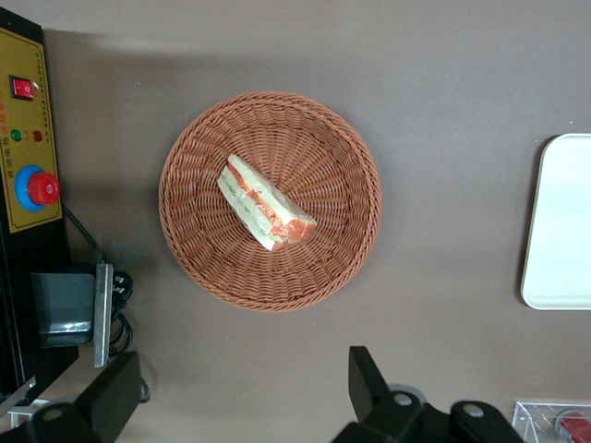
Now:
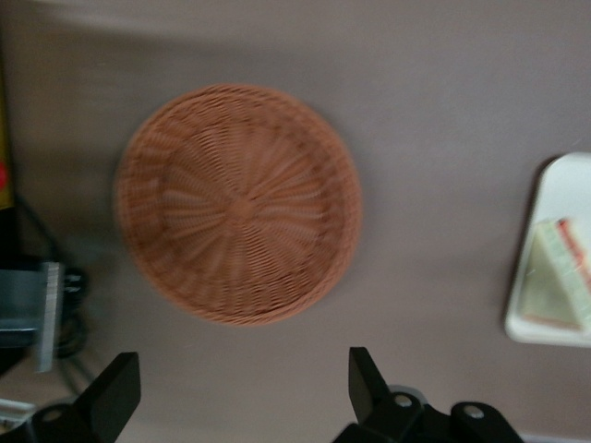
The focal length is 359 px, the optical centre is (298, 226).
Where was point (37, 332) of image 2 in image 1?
[90, 331]
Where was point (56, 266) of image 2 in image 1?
[106, 267]
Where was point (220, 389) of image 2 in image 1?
[258, 377]
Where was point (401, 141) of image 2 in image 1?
[412, 133]
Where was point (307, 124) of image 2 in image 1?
[329, 122]
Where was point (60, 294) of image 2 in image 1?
[110, 294]
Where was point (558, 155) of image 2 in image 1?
[555, 135]
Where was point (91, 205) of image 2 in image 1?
[132, 211]
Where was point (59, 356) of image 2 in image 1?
[109, 354]
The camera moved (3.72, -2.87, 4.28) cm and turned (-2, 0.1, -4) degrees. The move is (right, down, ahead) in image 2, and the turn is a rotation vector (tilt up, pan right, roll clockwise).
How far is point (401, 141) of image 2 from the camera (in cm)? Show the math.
Match in image 1: (412, 133)
Lens distortion: small
With the camera's turn undone = (412, 133) rotated by (2, -0.1, 4) degrees = (419, 128)
Shift in x = 419 - 401 = 18 px
Pixels from centre = 419 - 298 = 121 px
Depth = (focal length · move right - pixels from centre · move ahead) / shift = (359 · 3.72 - 121 · 4.28) / 18 = (1335.48 - 517.88) / 18 = 817.6 / 18 = 45.4 cm
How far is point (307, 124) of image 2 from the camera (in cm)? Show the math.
Match in image 1: (329, 122)
Lens distortion: small
With the camera's turn undone = (329, 122) rotated by (2, -0.1, 4) degrees = (336, 111)
Shift in x = 336 - 307 = 29 px
Pixels from centre = 336 - 298 = 38 px
Depth = (focal length · move right - pixels from centre · move ahead) / shift = (359 · 3.72 - 38 · 4.28) / 29 = (1335.48 - 162.64) / 29 = 1172.84 / 29 = 40.4 cm
